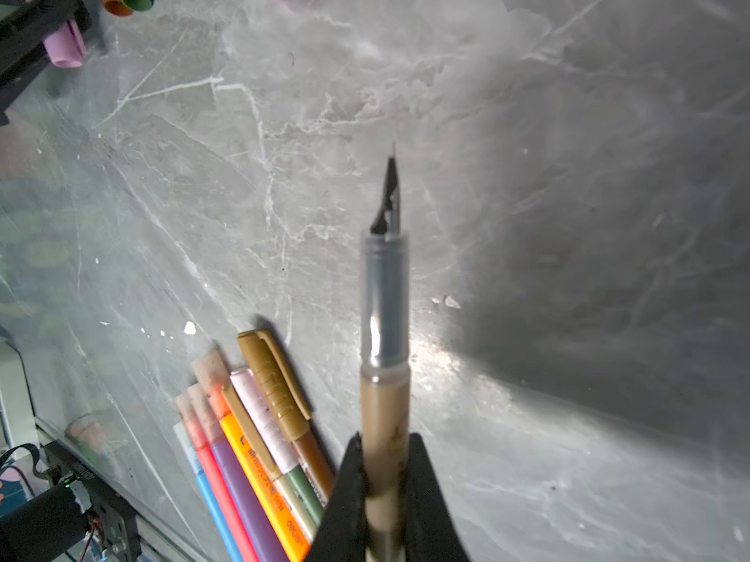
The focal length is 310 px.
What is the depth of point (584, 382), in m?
0.101
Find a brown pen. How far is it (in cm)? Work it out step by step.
Location: (272, 371)
Opposite edges: (277, 422), (308, 407)
Apparent span = √((308 − 277)² + (422 − 407)²) = 34 px
Real span ≈ 1.7 cm
Distance = focal length × real span ÷ apparent span = 310 × 1.7 ÷ 34 = 15.5 cm
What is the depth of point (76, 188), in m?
0.243
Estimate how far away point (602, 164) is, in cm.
8.9
